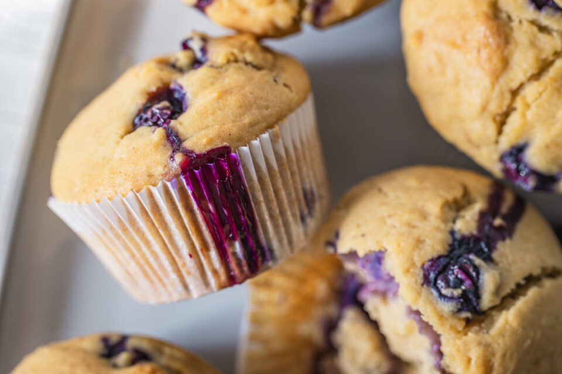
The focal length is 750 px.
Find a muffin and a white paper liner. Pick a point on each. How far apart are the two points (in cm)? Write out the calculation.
Muffin: at (194, 169), depth: about 17.7 cm
White paper liner: at (181, 232), depth: about 18.6 cm
Gap across the image: about 1.6 cm
Depth gap = 18.6 - 17.7 = 0.9 cm
Straight-line distance = sqrt(gap across the image^2 + depth gap^2) = sqrt(1.6^2 + 0.9^2) = 1.8 cm
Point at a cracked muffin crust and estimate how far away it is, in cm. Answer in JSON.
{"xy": [184, 121], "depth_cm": 18.2}
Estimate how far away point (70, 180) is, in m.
0.192
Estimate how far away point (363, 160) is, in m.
0.244
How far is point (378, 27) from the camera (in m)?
0.240
